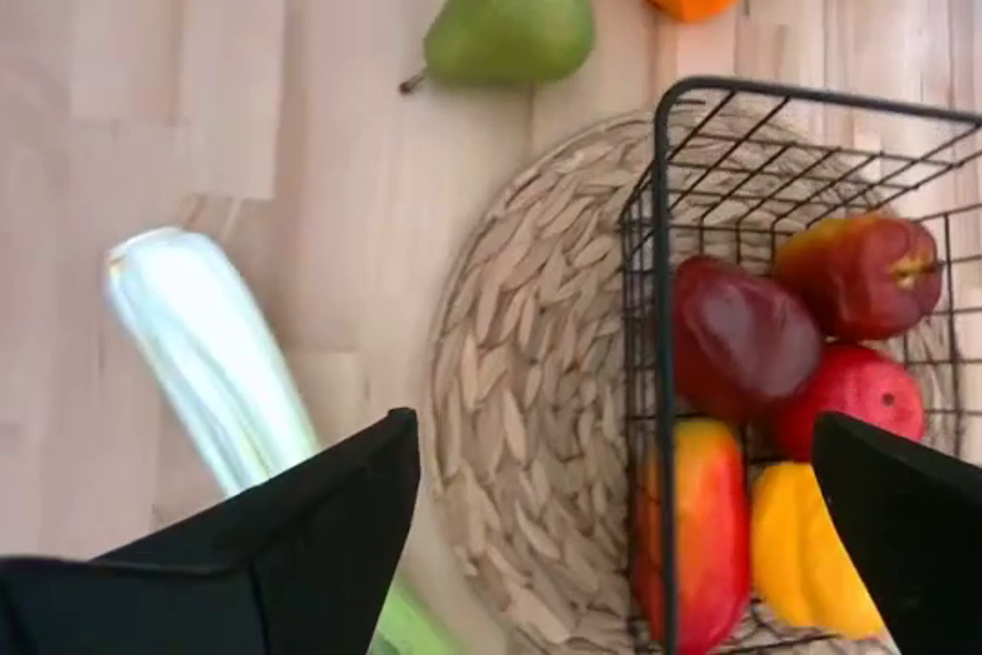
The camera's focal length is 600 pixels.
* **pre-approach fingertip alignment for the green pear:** 46 millimetres to the left / 87 millimetres up.
